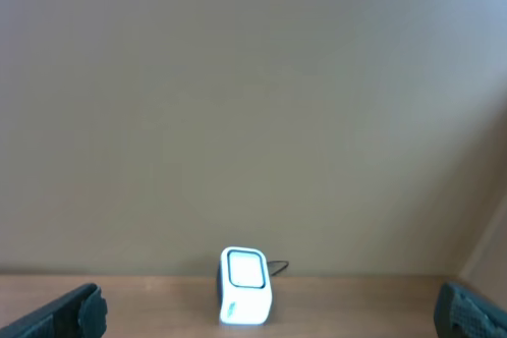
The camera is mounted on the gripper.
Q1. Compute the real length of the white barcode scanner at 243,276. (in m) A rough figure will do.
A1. 0.14 meters.

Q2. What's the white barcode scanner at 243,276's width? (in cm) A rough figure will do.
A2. 10 centimeters or so.

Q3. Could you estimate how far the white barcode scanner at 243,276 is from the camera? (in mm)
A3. Somewhere near 599 millimeters.

